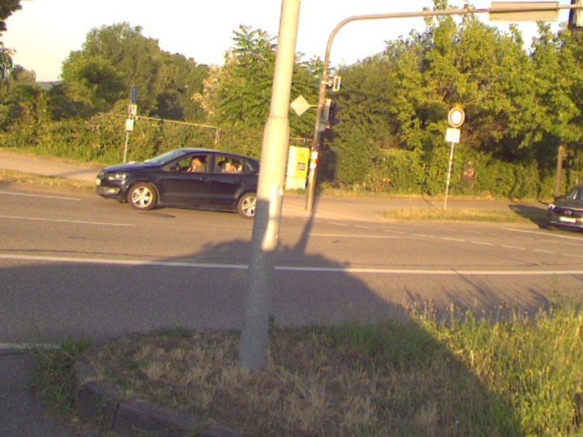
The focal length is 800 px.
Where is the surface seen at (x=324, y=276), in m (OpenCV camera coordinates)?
(0.44, 0.71, 10.55)

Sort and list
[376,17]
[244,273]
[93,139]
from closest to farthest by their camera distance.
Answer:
[244,273], [376,17], [93,139]

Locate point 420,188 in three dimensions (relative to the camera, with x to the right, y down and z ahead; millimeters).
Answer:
(5633, -1283, 34829)

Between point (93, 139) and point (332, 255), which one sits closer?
point (332, 255)

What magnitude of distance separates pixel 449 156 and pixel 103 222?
22.7 metres

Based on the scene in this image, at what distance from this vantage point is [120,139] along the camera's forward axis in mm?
31114

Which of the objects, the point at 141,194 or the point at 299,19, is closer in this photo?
the point at 299,19

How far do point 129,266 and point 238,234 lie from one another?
5358 millimetres

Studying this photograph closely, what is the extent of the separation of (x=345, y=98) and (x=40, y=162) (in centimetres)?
1263

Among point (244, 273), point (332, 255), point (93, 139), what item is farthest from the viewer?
point (93, 139)

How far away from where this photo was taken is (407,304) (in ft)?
29.7

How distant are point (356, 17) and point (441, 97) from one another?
13191 millimetres

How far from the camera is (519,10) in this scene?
1906cm

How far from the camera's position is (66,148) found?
30.7m

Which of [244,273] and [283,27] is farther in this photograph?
[244,273]

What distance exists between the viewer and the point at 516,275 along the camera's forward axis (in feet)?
43.4

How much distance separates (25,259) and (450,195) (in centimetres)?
2981

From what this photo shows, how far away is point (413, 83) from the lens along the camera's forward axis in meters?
33.3

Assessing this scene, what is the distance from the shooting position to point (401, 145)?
1656 inches

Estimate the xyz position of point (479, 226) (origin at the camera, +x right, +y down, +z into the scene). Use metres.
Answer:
(6.00, 0.22, 25.50)

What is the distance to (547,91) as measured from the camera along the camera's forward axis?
33.1 metres

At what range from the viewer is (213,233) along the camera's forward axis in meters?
14.4

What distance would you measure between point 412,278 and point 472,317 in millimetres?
2725
